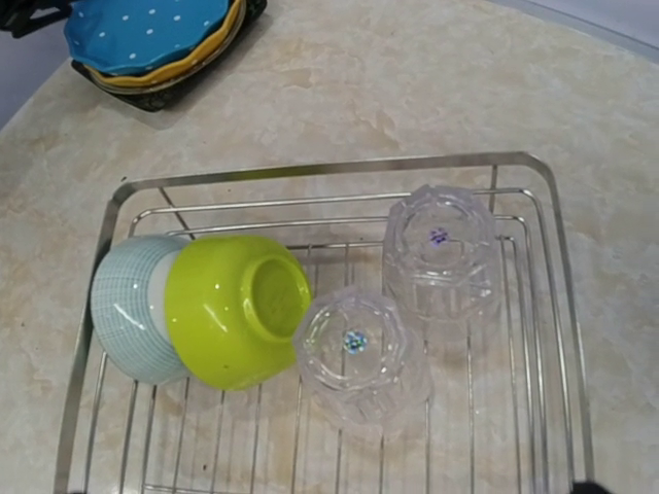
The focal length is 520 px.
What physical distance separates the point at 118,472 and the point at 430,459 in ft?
0.816

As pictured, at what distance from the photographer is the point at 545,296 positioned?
0.387 m

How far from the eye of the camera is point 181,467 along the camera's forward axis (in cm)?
38.6

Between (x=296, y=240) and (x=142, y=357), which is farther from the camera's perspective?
(x=296, y=240)

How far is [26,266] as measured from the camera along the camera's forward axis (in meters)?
0.504

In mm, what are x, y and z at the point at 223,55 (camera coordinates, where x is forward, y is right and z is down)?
(573, -115, -219)

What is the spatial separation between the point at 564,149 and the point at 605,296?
139mm

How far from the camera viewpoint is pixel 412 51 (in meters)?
0.519

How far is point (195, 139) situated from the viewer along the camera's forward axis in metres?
0.526

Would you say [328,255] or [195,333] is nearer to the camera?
[195,333]

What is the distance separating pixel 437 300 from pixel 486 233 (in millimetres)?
49

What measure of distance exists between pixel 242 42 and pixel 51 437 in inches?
17.99

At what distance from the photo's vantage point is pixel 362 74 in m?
0.517

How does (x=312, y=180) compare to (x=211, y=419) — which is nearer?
(x=211, y=419)

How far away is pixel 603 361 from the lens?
1.171 feet

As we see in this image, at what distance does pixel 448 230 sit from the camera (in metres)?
0.303

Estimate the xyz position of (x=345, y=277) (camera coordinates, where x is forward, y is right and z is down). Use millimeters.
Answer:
(427, 17, 25)

